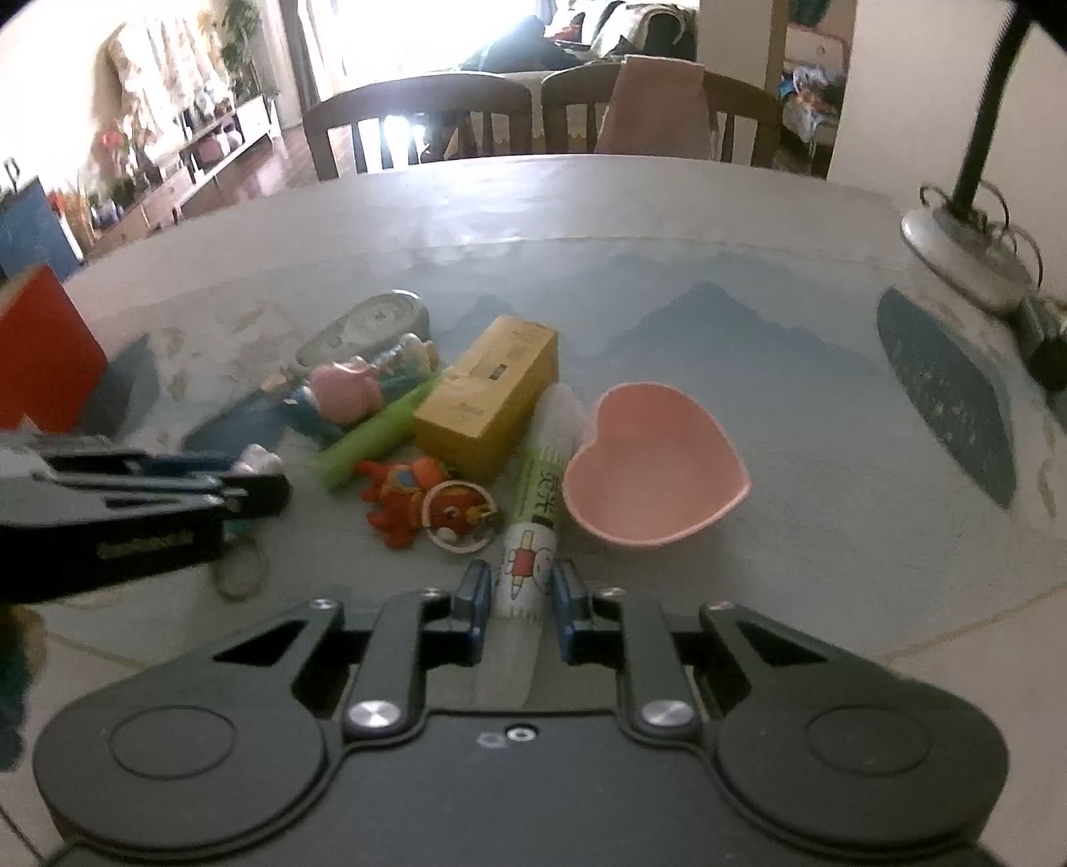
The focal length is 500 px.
Which side of the pink heart-shaped bowl at pixel column 657, row 471 is the yellow box at pixel column 472, row 419 on in the image, left or right?
left
The yellow box at pixel column 472, row 419 narrower than 60 millimetres?
yes
